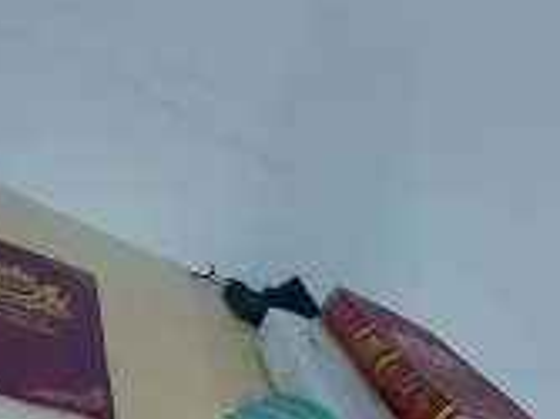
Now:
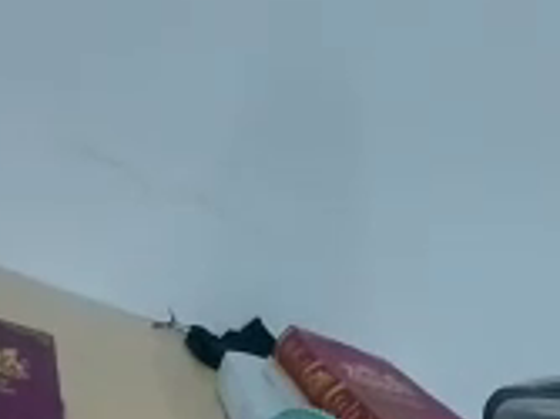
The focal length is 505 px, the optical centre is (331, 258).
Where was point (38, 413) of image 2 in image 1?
[80, 358]
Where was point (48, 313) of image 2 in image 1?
[89, 253]
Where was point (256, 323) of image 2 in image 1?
[296, 282]
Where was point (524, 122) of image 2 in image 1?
out of view
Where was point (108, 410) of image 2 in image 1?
[148, 359]
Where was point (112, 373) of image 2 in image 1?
[151, 321]
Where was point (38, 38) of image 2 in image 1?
out of view
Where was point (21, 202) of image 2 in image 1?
[65, 137]
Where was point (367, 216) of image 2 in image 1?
[419, 182]
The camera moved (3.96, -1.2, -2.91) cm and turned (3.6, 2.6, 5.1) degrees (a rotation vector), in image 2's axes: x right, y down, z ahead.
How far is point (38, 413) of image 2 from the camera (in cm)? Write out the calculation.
Match in image 1: (80, 358)
Lens distortion: too large to triangulate
Depth ≈ 34.2 cm
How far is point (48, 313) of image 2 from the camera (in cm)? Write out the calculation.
Match in image 1: (89, 253)
Lens distortion: too large to triangulate
Depth ≈ 63.5 cm
